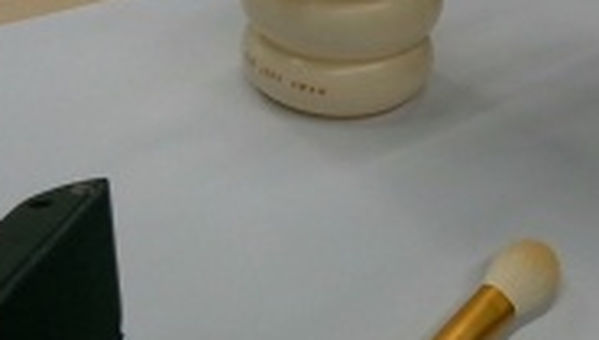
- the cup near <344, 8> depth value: 12.4 inches
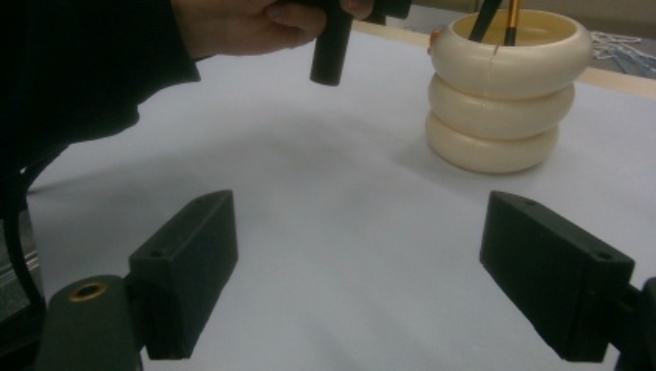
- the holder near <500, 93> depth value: 8.6 inches
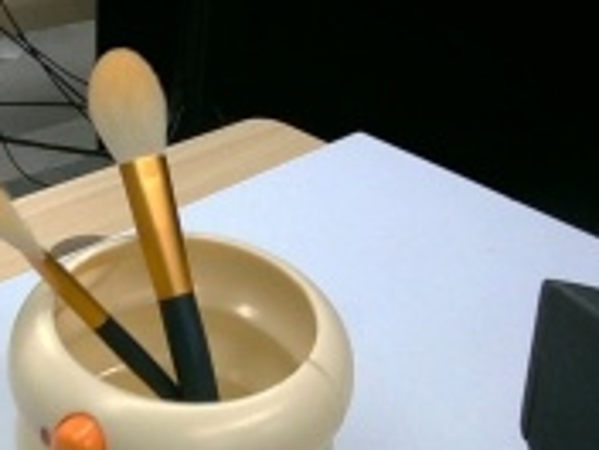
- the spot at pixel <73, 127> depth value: 77.1 inches
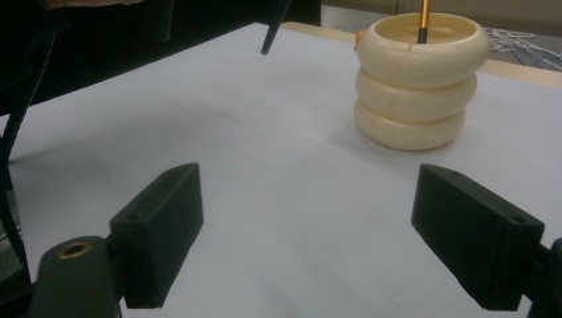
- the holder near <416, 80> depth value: 8.7 inches
